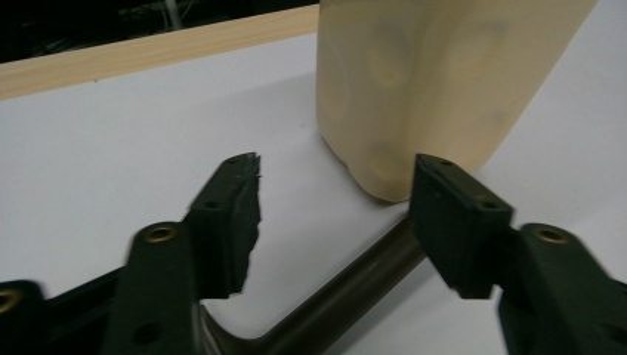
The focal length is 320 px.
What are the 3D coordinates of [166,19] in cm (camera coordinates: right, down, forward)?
(-73.9, -79.0, 159.7)

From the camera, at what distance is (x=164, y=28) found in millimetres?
1550

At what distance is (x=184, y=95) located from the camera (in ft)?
0.746

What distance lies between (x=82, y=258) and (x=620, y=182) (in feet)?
0.942

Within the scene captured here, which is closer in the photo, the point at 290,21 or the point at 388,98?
the point at 388,98

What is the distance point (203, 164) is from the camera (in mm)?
185

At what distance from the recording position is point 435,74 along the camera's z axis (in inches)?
4.09

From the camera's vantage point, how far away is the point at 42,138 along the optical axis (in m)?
0.196

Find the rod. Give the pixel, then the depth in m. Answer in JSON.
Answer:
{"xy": [348, 292], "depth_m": 0.124}

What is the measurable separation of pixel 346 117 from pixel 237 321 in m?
0.102

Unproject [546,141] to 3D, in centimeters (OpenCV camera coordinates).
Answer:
(14.8, -2.3, 20.3)

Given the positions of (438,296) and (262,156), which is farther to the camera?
(262,156)

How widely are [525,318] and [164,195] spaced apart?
0.163 m

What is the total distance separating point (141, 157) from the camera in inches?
7.38

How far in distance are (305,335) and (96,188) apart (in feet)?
0.451

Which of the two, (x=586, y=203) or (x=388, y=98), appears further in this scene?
(x=586, y=203)

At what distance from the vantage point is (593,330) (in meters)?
0.049

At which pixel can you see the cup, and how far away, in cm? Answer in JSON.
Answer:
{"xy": [442, 73], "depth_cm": 10.3}

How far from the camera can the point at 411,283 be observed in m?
0.143
